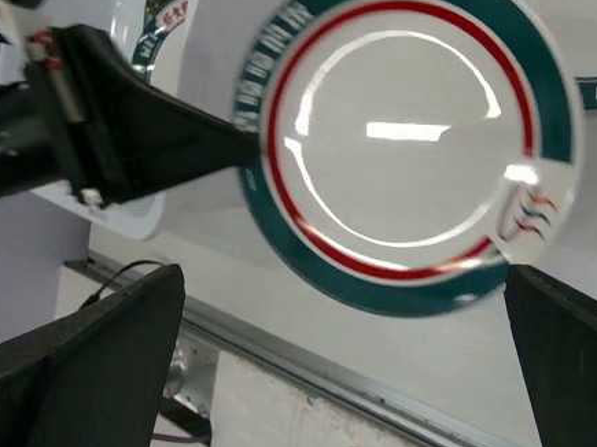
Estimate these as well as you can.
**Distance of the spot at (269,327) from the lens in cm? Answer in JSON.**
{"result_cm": 60.1}

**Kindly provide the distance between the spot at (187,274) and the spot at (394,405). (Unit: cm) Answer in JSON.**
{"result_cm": 32.1}

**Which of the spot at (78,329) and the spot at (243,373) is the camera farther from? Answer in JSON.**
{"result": "spot at (243,373)"}

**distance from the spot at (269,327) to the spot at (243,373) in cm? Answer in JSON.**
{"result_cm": 6.6}

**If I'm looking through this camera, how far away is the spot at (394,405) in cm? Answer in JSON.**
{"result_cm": 49.6}

